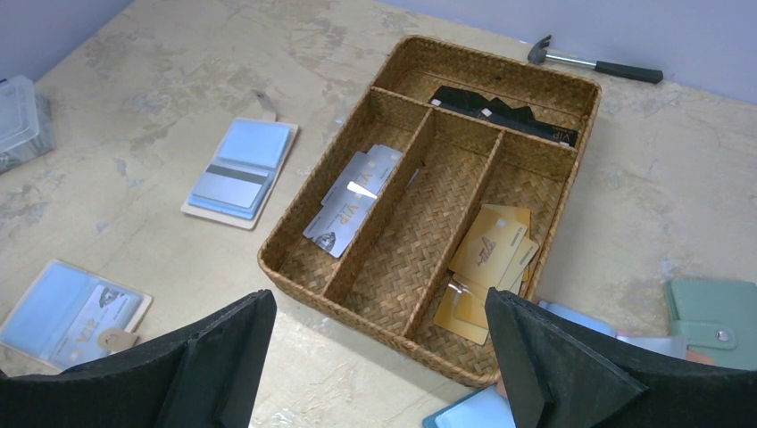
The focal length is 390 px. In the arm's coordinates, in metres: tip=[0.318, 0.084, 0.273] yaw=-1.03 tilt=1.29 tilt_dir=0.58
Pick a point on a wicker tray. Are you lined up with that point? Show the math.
Wicker tray: at (487, 164)
Where the gripper would land if lowered straight down: (415, 397)
Offset right in the image ~ 0.089 m
Offset up in the image ~ 0.209 m
Image right, in the arm's axes = (cos(yaw), sin(yaw)) = (cos(-1.03), sin(-1.03)) = (0.515, -0.857)
Image up, in the arm's axes = (-sin(yaw), cos(yaw)) = (0.857, 0.515)
Move = offset right * image right + offset up * image up = 0.089 * (0.515, -0.857) + 0.209 * (0.857, 0.515) = (0.225, 0.031) m
Goal = tip + move = (0.318, 0.084) + (0.225, 0.031) = (0.543, 0.115) m
Length of the move = sqrt(0.225**2 + 0.031**2) = 0.227 m
Lined up (within 0.02 m)? 0.227 >= 0.02, so no
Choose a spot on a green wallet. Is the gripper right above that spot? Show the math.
Green wallet: at (711, 305)
Where the gripper would land if lowered straight down: (415, 397)
Offset right in the image ~ 0.277 m
Offset up in the image ~ 0.067 m
Image right, in the arm's axes = (cos(yaw), sin(yaw)) = (cos(-1.03), sin(-1.03)) = (0.515, -0.857)
Image up, in the arm's axes = (-sin(yaw), cos(yaw)) = (0.857, 0.515)
Move = offset right * image right + offset up * image up = 0.277 * (0.515, -0.857) + 0.067 * (0.857, 0.515) = (0.200, -0.203) m
Goal = tip + move = (0.318, 0.084) + (0.200, -0.203) = (0.518, -0.119) m
Length of the move = sqrt(0.200**2 + (-0.203)**2) = 0.285 m
Lined up (within 0.02 m)? 0.285 >= 0.02, so no
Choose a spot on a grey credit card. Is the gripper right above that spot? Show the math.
Grey credit card: at (229, 186)
Where the gripper would land if lowered straight down: (415, 397)
Offset right in the image ~ -0.221 m
Offset up in the image ~ 0.246 m
Image right, in the arm's axes = (cos(yaw), sin(yaw)) = (cos(-1.03), sin(-1.03)) = (0.515, -0.857)
Image up, in the arm's axes = (-sin(yaw), cos(yaw)) = (0.857, 0.515)
Move = offset right * image right + offset up * image up = -0.221 * (0.515, -0.857) + 0.246 * (0.857, 0.515) = (0.097, 0.316) m
Goal = tip + move = (0.318, 0.084) + (0.097, 0.316) = (0.415, 0.400) m
Length of the move = sqrt(0.097**2 + 0.316**2) = 0.331 m
Lined up (within 0.02 m)? 0.331 >= 0.02, so no
